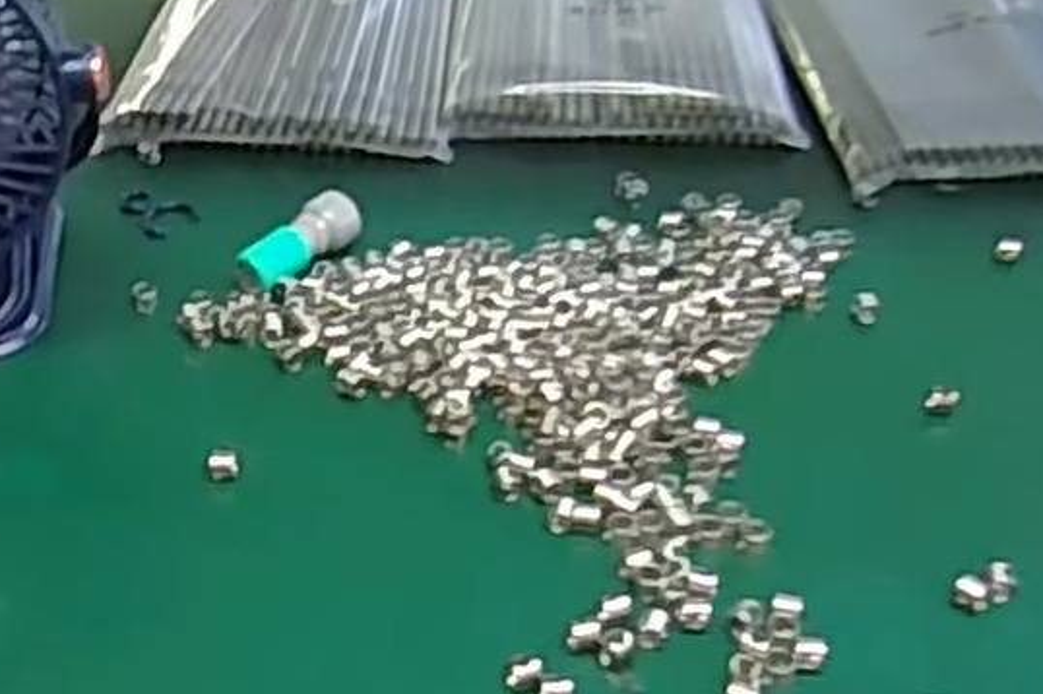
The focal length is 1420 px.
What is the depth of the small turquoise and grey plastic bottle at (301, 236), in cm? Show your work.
Endpoints: (253, 280), (355, 202)
Physical size: about 5.7 cm
Apparent size = sqrt((355 - 253)^2 + (280 - 202)^2) = 128 px
Distance = focal length * physical size / apparent size = 1420 * 5.7 / 128 = 63.2 cm
